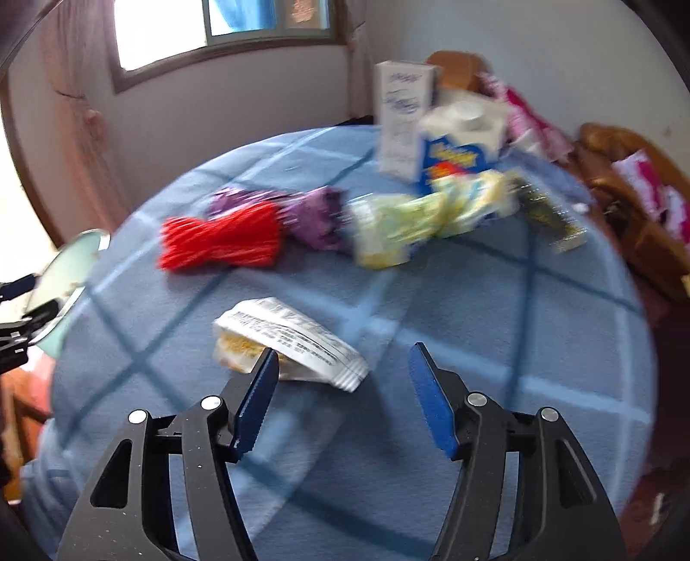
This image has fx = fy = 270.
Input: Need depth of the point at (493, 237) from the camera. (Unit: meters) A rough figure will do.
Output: 0.21 meters
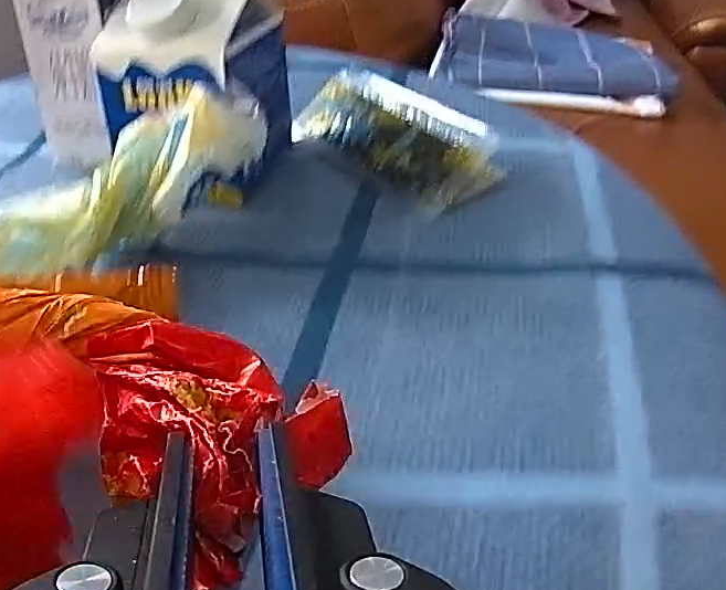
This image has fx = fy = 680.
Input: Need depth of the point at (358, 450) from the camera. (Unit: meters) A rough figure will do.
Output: 0.20 meters
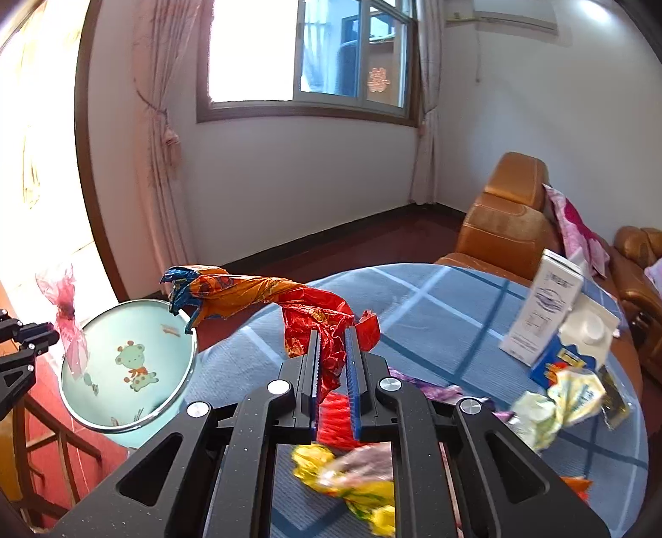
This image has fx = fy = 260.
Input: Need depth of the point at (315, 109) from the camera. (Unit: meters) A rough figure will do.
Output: 1.32 meters
